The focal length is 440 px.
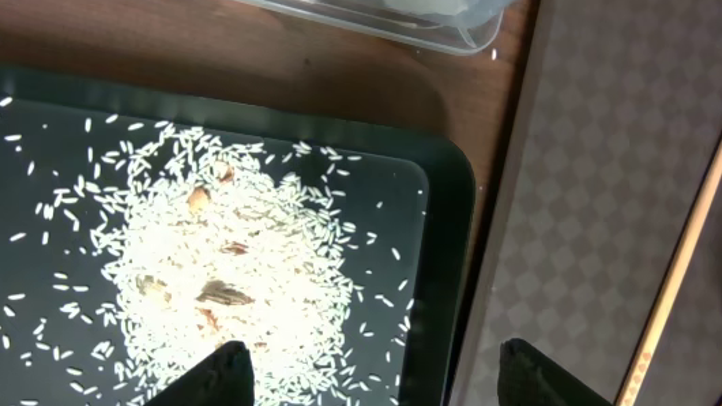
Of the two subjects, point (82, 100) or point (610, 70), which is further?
point (610, 70)

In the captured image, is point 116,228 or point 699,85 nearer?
point 116,228

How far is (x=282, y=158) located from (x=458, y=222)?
92mm

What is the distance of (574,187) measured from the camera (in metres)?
0.24

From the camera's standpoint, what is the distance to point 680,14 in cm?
24.7

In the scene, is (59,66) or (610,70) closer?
(59,66)

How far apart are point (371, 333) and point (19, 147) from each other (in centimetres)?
19.2

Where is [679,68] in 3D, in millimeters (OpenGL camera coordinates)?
(183, 77, -248)

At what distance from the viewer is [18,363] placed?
0.700 ft

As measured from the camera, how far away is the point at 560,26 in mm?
238

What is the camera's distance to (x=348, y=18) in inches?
8.69

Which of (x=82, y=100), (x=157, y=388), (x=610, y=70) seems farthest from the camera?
(x=610, y=70)

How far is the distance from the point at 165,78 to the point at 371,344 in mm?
170

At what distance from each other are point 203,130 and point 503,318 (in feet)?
0.61

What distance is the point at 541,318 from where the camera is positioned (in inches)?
9.61

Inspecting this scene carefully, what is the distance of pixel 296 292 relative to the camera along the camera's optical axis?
0.736ft

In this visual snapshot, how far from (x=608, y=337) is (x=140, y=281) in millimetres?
255

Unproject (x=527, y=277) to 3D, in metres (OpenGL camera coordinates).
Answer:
(0.092, -0.041, -0.242)

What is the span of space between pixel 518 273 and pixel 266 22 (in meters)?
0.19

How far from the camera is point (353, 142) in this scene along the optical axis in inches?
8.66

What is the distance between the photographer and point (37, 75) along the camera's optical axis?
0.572 feet

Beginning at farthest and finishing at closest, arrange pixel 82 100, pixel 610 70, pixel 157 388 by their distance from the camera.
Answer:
pixel 610 70 → pixel 157 388 → pixel 82 100

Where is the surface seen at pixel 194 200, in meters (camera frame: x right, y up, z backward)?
(-0.081, 0.001, -0.218)
